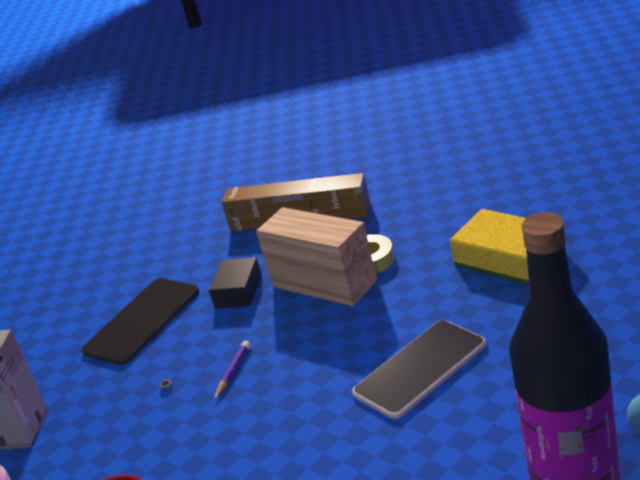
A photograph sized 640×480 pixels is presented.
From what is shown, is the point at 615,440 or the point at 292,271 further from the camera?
the point at 292,271

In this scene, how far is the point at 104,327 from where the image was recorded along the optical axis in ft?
4.348

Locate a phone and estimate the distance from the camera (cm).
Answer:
[140,321], 131.9 cm

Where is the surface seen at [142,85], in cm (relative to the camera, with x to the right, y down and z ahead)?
(-32.9, -28.6, 198.5)

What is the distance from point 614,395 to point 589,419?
0.224m

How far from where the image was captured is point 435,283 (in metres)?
1.266

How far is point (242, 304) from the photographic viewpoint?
1.310m

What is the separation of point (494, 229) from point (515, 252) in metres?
0.057

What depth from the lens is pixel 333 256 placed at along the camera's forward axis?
1.232 meters

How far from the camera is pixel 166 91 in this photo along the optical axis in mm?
1936

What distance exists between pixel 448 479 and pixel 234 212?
1.872 ft

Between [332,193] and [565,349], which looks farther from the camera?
[332,193]

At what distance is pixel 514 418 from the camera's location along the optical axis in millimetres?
1050

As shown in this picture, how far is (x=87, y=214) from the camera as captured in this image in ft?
5.262

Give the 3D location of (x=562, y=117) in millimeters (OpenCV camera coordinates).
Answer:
(347, -176, 1535)

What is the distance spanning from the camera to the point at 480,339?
1.149 meters

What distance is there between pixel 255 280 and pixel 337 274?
13.3cm
